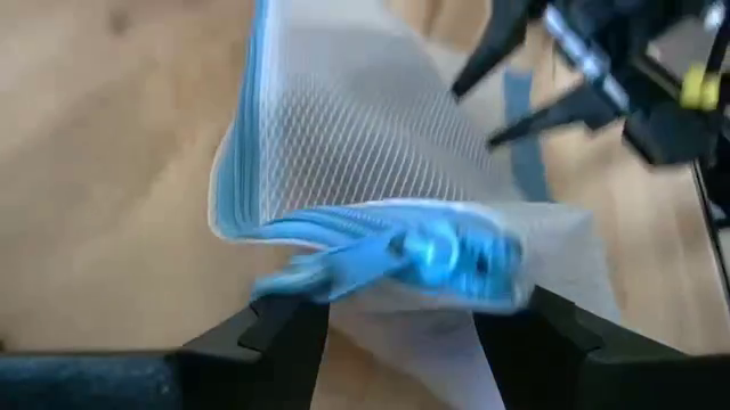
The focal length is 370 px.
Compute the norm of the vector from pixel [365, 344] to pixel [153, 136]. Answer in metres. Answer in JSON.
Answer:
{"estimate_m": 0.140}
camera to pixel [365, 344] longer than camera to pixel [167, 288]? Answer in JSON.
Answer:
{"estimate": true}
Now find how far pixel [187, 204] is from pixel [177, 208]. Answer in metres. Answer in JSON.
Answer:
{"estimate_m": 0.005}
Which is closer to the camera if you compare pixel [153, 136] and pixel [691, 234]? Answer in JSON.
Answer:
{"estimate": "pixel [153, 136]"}
